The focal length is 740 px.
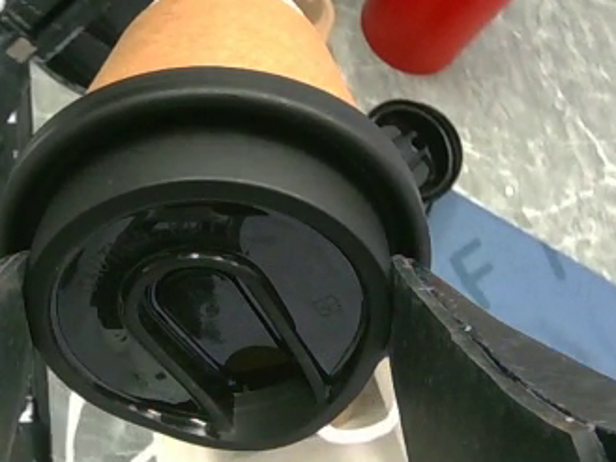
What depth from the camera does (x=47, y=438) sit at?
531 mm

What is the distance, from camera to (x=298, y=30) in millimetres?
181

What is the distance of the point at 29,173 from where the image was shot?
130 mm

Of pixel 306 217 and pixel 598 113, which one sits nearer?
pixel 306 217

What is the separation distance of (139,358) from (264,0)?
0.10m

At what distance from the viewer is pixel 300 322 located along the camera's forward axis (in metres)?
0.14

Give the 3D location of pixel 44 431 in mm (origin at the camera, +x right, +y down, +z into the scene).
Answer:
(-193, 147, 530)

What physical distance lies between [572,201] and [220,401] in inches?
25.41

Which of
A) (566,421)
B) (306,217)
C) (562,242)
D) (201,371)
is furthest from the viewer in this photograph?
(562,242)

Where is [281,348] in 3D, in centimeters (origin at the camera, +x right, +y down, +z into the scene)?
(-0.5, 2.3, 14.7)

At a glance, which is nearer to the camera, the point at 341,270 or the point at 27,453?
the point at 341,270

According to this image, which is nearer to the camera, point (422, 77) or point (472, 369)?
point (472, 369)

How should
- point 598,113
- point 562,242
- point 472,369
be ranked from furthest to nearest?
point 598,113, point 562,242, point 472,369

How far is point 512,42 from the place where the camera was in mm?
770

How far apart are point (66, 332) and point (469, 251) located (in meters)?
0.56

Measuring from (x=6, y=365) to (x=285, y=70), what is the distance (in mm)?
76

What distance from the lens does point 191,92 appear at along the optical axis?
12.3 centimetres

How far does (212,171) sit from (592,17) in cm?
80.0

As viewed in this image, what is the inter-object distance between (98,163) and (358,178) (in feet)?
0.15

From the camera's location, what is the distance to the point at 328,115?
12.8 cm

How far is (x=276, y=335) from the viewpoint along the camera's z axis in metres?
0.14

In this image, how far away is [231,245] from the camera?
0.429 ft

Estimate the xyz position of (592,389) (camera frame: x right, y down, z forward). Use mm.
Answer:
(31, 17, 86)
